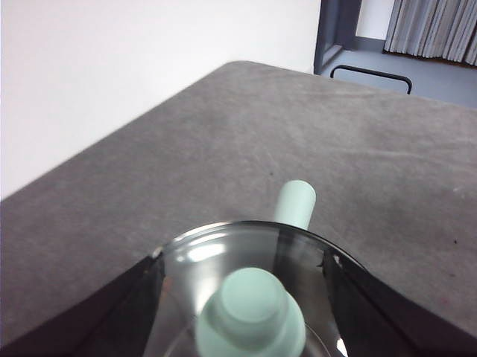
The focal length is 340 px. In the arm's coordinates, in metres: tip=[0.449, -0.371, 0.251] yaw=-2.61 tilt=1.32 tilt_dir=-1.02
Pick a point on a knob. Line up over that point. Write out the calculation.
Knob: pixel (251, 310)
Going straight down, the gripper lands at: (251, 309)
Offset right in the picture ≈ -0.001 m
Offset up in the picture ≈ -0.001 m
Picture right, in the arm's axes = (cos(yaw), sin(yaw)) = (cos(-2.61), sin(-2.61)) = (-0.862, -0.507)
Picture up, in the arm's axes = (-sin(yaw), cos(yaw)) = (0.507, -0.862)
Move = offset right × picture right + offset up × picture up = -0.001 × (-0.862, -0.507) + (-0.001) × (0.507, -0.862) = (0.000, 0.001) m
Goal = tip + move = (0.449, -0.371) + (0.000, 0.001) = (0.449, -0.370) m
Length of the move = √(0.000² + 0.001²) = 0.001 m
Already lined up (within 0.02 m)? 0.001 < 0.02, so yes
